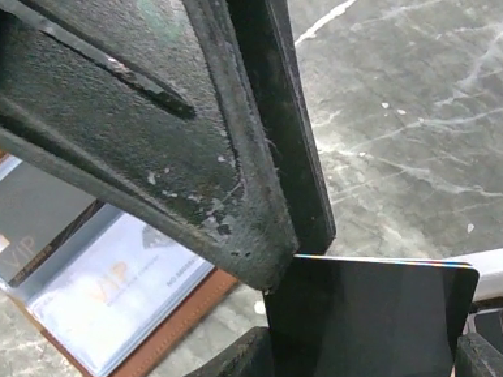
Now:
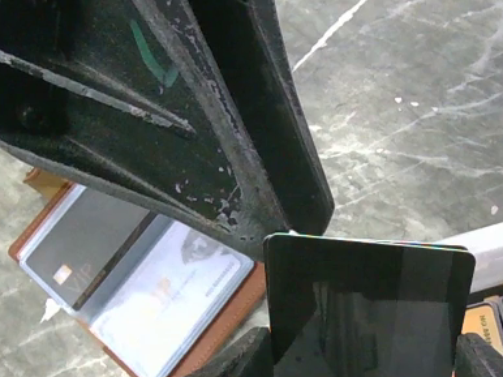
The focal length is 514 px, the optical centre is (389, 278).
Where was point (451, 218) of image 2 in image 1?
[428, 231]
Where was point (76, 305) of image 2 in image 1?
[13, 282]
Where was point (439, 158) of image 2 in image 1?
[421, 170]
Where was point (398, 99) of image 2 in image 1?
[384, 105]
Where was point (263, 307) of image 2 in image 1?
[228, 302]
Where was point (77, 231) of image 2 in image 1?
[19, 199]
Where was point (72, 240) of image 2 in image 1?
[12, 209]
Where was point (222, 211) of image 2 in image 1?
moved
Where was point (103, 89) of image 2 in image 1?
moved
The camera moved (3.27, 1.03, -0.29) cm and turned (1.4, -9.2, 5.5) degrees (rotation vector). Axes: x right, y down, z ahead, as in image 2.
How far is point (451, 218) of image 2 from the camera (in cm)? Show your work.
Same point in image 1: (428, 231)
Lens distortion: small
Without the rotation = (428, 231) rotated by (-1.4, 9.2, -5.5) degrees = (508, 235)
Shift in x = 508 − 451 = 57 px
Pixels from centre = 508 − 389 = 119 px
Depth = (focal length × move right − pixels from centre × move ahead) / shift = (514 × 3.27 − 119 × (-0.29)) / 57 = (1680.78 − (-34.51)) / 57 = 1715.29 / 57 = 30.1 cm
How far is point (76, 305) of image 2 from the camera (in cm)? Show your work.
Same point in image 1: (13, 282)
Lens distortion: too large to triangulate
Estimated depth ≈ 30.7 cm
